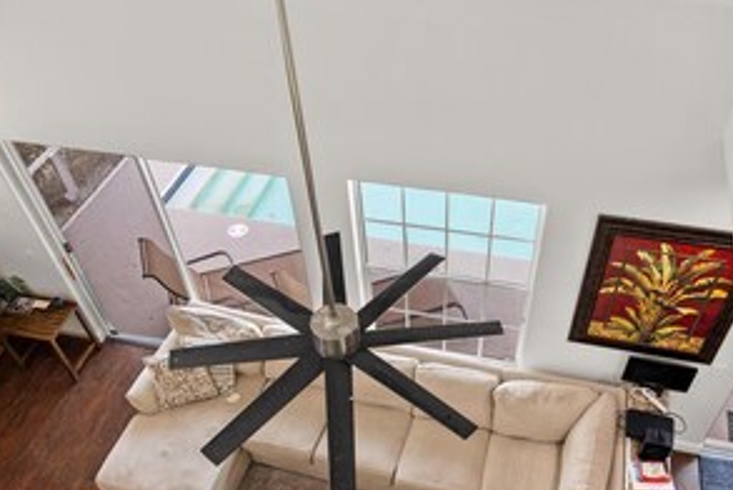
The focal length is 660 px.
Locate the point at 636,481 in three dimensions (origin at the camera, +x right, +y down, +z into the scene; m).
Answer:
(1.69, 1.48, 3.88)

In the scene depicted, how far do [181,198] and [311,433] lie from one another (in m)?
4.00

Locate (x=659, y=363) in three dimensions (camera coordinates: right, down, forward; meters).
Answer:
(1.95, 0.80, 4.21)

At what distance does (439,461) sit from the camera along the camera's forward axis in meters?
4.29

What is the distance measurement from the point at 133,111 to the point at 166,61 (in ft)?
1.50

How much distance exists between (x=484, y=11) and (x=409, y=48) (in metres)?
0.40

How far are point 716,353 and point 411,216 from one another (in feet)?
7.00

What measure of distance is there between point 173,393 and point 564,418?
8.96 ft

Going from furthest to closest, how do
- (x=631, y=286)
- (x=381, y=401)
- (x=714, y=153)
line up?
(x=381, y=401) → (x=631, y=286) → (x=714, y=153)

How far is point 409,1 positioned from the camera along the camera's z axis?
10.6 feet

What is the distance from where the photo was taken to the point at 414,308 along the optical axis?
5077mm

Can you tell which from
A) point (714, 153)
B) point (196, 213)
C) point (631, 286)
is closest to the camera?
point (714, 153)

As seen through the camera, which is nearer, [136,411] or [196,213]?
[136,411]

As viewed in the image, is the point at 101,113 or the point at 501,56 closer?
the point at 501,56

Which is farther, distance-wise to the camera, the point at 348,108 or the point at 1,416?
the point at 1,416

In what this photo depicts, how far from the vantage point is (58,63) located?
3993mm

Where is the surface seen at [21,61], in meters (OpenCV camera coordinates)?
(-1.94, -1.00, 4.06)

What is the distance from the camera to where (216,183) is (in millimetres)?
7950

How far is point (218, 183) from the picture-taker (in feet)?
26.1

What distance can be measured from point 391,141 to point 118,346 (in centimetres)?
343

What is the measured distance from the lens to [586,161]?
11.5 feet

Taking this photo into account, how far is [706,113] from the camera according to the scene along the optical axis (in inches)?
124

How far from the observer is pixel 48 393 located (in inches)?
214
